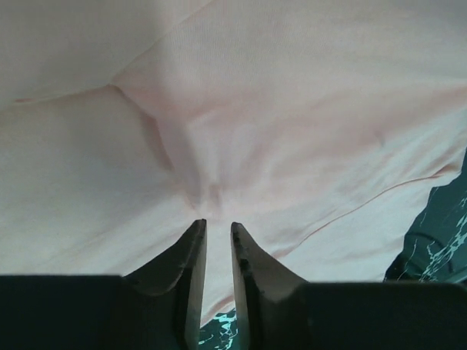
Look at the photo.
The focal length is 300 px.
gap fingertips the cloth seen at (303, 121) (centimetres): 8
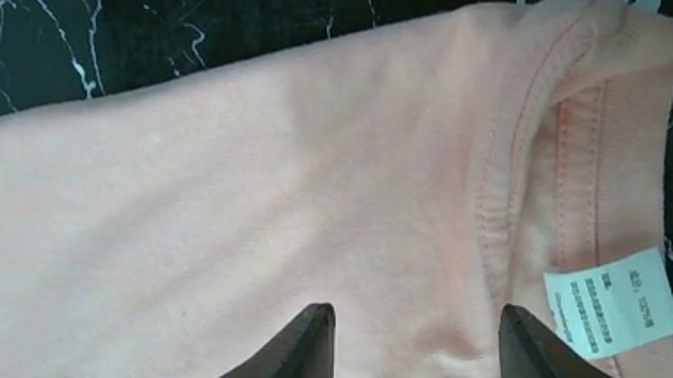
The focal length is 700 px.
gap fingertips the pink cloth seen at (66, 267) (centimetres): 14
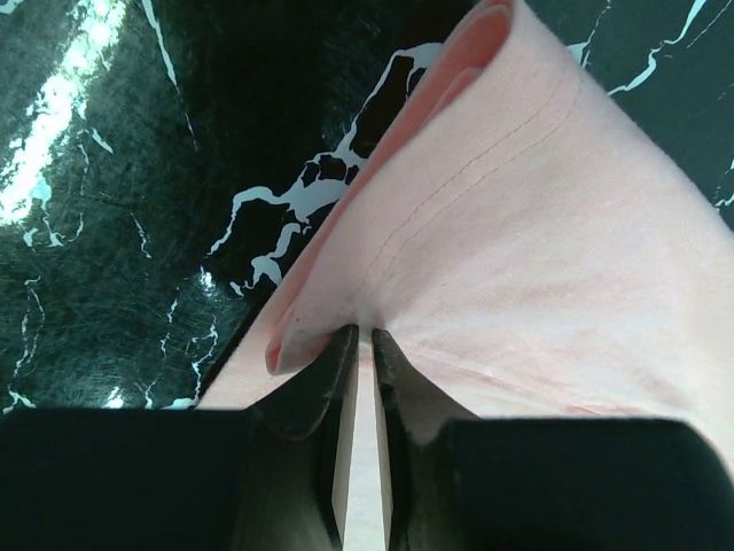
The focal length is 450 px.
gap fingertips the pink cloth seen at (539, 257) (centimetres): 6
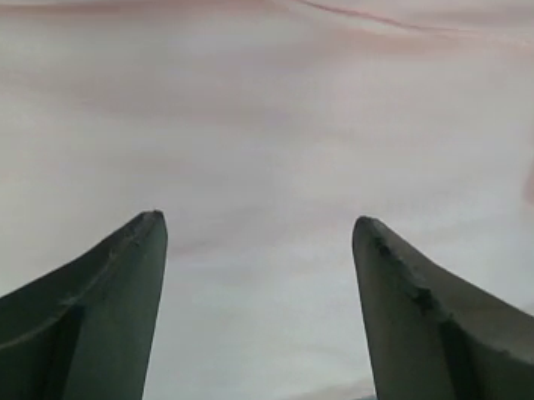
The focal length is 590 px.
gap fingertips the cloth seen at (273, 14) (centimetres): 11
